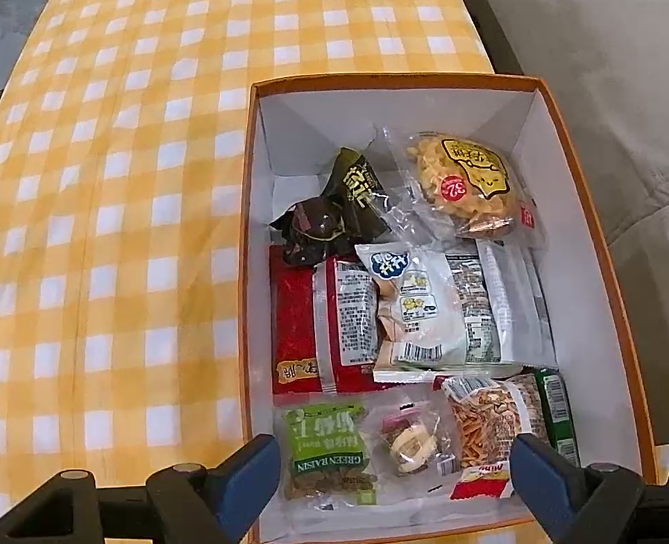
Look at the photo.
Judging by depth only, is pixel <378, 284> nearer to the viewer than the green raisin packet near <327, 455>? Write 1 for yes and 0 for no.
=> 0
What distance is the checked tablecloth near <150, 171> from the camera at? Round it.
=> ~18 inches
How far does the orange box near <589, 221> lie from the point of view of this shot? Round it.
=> ~12 inches
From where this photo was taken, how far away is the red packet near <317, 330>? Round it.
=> ~14 inches
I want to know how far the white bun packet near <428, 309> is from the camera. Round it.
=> ~14 inches
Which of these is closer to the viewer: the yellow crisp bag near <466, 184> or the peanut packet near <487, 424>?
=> The peanut packet
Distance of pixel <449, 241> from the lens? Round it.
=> ~14 inches
